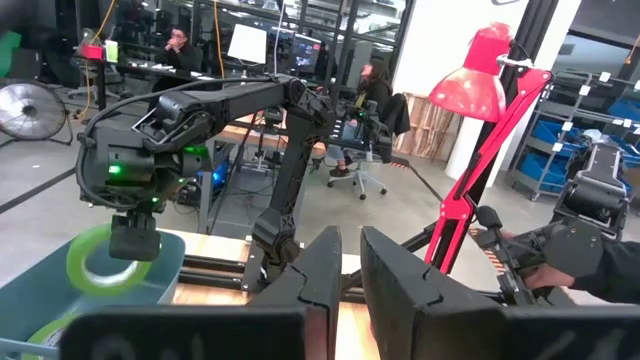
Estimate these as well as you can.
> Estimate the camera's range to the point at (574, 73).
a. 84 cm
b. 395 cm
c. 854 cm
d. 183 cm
b
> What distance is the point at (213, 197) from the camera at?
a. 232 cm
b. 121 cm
a
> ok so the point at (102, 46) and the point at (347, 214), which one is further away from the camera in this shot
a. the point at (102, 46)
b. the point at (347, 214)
a
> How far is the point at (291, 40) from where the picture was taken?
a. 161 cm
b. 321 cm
b
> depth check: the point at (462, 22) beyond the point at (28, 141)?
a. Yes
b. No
a
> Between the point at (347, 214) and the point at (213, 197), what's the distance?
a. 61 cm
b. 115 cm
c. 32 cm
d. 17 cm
b
